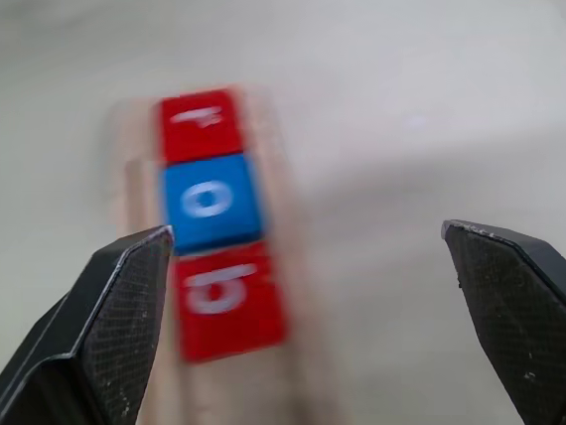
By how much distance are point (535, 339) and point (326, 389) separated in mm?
59

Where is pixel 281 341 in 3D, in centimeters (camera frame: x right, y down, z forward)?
(0.0, 3.8, 11.5)

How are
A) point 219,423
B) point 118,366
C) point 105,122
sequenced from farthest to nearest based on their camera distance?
point 105,122 > point 219,423 > point 118,366

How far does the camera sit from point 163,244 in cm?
9.4

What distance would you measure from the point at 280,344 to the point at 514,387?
0.060 m

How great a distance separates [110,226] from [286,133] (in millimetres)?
74

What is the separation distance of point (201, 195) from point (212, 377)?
0.058m

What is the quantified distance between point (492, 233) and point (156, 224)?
0.100 m

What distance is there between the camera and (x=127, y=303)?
7.1 centimetres

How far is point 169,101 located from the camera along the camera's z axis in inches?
5.89

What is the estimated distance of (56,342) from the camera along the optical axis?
0.184ft

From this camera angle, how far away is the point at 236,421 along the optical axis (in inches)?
4.20

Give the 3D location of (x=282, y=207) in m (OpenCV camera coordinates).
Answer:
(0.000, -0.002, 0.139)

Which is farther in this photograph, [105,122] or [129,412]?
[105,122]

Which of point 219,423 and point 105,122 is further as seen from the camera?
point 105,122

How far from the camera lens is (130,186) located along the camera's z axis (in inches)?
5.40

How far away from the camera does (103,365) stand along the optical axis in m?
0.061

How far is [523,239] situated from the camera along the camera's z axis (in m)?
0.078

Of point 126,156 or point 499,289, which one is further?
point 126,156

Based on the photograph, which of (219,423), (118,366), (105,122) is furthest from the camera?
(105,122)

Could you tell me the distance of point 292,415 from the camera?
10.8 cm

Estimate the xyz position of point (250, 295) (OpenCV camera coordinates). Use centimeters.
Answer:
(-1.0, 2.5, 11.8)
